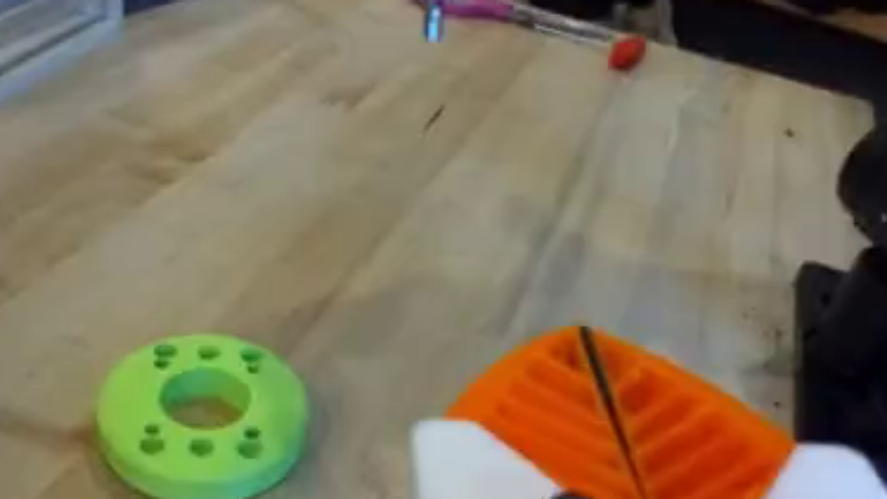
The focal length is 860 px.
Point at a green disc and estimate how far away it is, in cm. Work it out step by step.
Pixel: (204, 398)
Edge pixels: (98, 420), (306, 420)
Apparent size = 306 − 98 = 208 px
Real size ≈ 8.5 cm
Depth = focal length × real size ÷ apparent size = 860 × 8.5 ÷ 208 = 35.1 cm
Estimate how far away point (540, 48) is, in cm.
83.6
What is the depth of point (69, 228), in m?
0.482
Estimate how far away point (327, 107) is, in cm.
65.8
